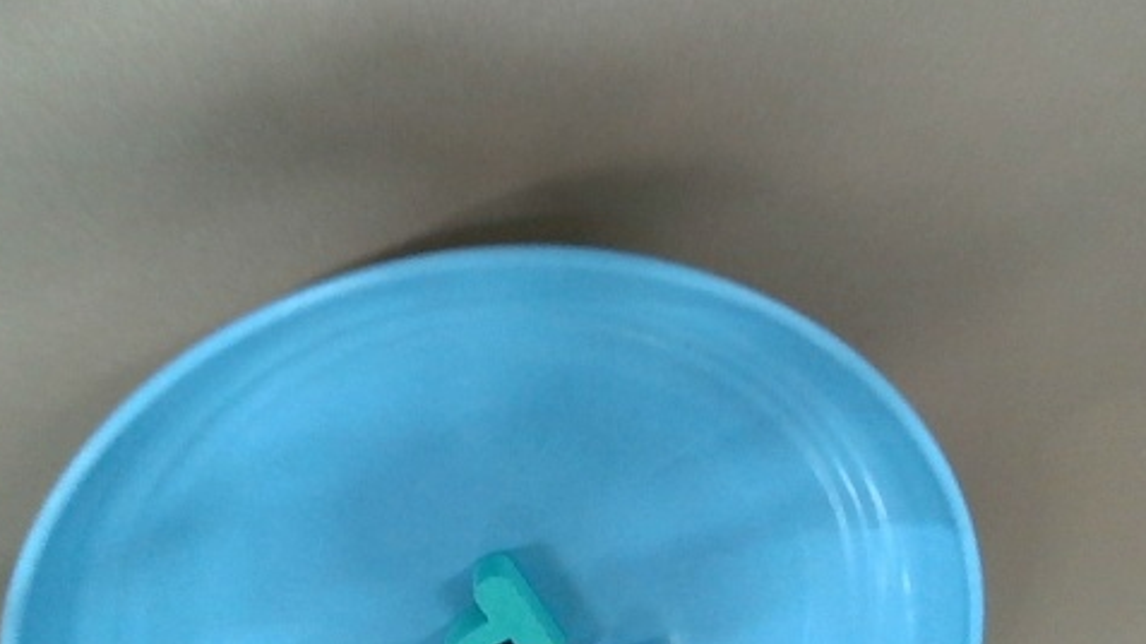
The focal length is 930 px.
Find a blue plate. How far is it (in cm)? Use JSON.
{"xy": [719, 498], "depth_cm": 19.9}
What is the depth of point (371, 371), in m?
0.17
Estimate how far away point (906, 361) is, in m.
0.20
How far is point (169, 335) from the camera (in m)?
0.18
